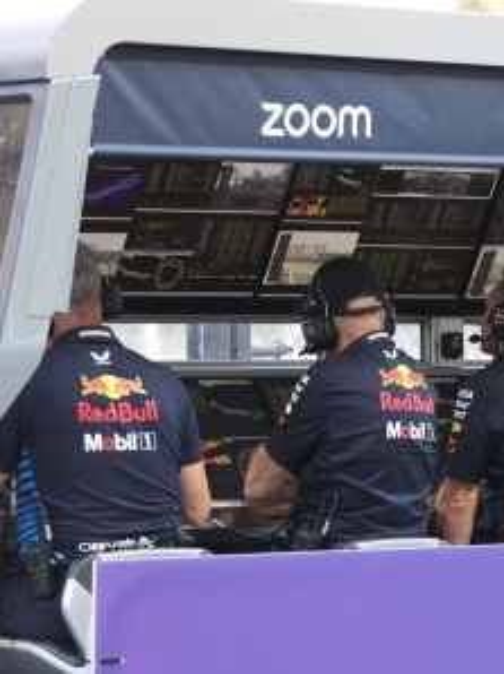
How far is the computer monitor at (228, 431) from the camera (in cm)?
1125.0
